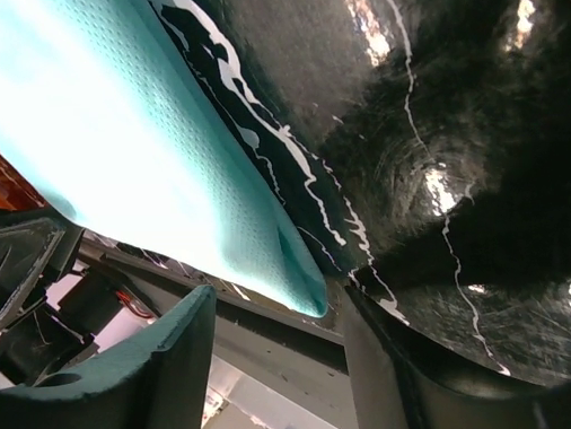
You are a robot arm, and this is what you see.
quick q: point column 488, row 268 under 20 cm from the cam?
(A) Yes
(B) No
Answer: A
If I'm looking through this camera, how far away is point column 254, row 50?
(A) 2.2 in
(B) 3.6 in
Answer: B
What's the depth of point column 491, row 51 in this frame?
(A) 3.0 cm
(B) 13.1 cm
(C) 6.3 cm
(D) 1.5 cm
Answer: C
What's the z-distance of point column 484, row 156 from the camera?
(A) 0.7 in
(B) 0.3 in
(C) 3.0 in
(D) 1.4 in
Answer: C
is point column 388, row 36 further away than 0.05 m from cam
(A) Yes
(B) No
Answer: A
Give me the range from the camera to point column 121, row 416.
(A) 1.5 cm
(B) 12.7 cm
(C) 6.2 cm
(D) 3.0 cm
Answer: C
